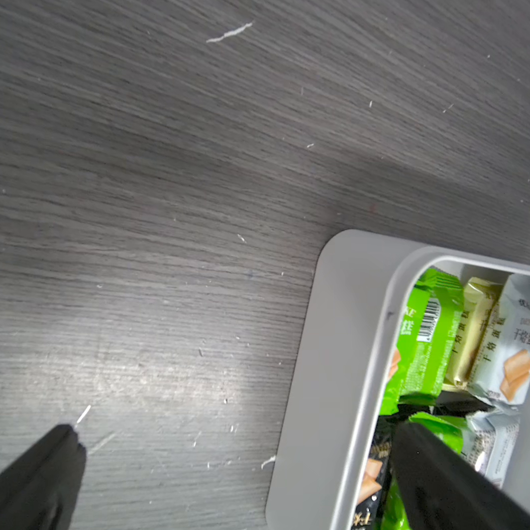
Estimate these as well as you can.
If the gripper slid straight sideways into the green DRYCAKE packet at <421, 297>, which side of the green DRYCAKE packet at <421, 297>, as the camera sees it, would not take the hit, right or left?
right
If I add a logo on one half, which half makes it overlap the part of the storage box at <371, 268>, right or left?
right
